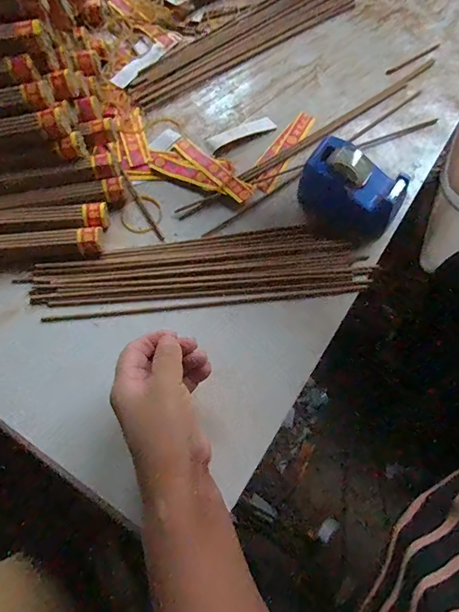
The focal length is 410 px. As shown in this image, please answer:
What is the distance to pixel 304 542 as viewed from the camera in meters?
0.70

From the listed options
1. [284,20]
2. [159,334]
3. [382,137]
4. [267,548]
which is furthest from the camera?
[267,548]

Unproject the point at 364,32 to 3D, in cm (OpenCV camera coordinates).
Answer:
(16.8, -34.1, 51.0)

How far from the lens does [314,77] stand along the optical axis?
0.49 meters

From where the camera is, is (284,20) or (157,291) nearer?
(157,291)

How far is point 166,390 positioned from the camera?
0.28m

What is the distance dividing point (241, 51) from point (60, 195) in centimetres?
29.0

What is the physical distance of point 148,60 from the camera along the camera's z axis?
1.669ft

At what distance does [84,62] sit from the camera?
44.2cm

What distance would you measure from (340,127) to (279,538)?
2.101ft

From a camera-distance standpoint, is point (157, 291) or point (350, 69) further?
point (350, 69)

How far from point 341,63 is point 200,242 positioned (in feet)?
0.94

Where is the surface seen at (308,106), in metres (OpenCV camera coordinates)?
(0.091, -0.231, 0.475)

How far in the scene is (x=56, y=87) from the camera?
407 mm

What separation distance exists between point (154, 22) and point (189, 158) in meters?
0.22

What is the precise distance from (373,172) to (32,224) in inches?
13.45

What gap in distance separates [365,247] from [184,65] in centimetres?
32.3

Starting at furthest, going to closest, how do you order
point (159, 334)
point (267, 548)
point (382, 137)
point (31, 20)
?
point (267, 548)
point (382, 137)
point (31, 20)
point (159, 334)

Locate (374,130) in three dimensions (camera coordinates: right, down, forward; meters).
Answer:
(0.164, -0.198, 0.462)

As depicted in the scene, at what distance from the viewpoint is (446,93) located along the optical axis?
474 mm

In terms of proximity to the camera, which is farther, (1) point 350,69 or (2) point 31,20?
(1) point 350,69

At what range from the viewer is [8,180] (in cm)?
42.2

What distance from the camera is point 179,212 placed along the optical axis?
43.3cm
